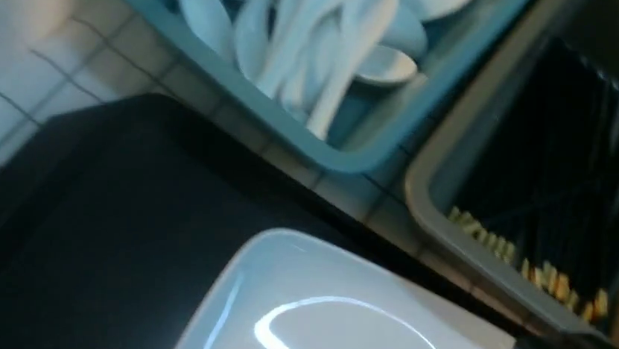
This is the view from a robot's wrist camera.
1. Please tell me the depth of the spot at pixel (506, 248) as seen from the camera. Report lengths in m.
~0.507 meters.
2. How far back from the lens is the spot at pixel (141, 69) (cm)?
~50.2 centimeters.
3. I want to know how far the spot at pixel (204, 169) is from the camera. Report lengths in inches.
~19.0 inches.
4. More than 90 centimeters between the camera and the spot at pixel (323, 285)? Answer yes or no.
No.
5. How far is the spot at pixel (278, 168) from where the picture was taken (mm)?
~499 millimeters.
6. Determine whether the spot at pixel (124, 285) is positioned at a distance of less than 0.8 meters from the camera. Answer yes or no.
Yes.
